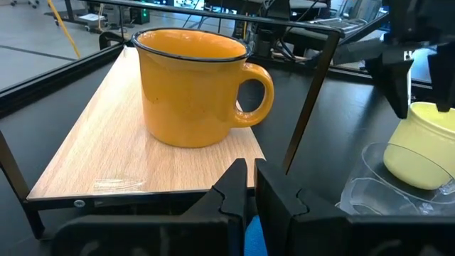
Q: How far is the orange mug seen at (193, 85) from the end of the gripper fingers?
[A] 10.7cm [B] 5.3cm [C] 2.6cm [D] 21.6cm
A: A
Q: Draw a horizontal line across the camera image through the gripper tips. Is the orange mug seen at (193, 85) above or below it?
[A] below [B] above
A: B
